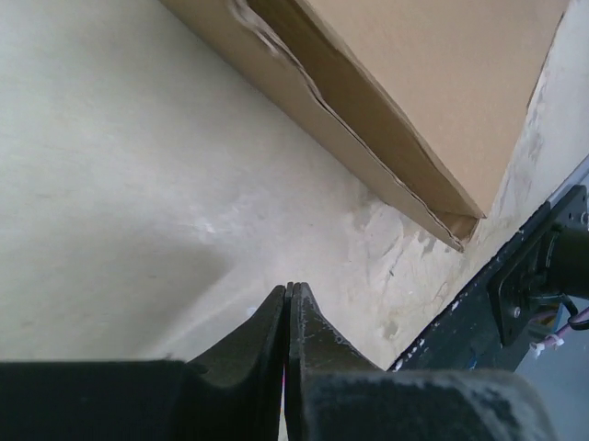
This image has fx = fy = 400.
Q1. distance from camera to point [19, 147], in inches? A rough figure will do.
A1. ~5 in.

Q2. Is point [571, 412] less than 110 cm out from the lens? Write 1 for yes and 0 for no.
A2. 1

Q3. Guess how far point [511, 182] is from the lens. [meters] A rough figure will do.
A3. ~0.32 m.

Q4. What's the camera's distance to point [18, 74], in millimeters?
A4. ~119 mm.

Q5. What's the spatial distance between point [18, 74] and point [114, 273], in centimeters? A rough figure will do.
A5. ~7 cm.

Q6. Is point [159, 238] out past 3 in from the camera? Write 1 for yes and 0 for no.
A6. 1

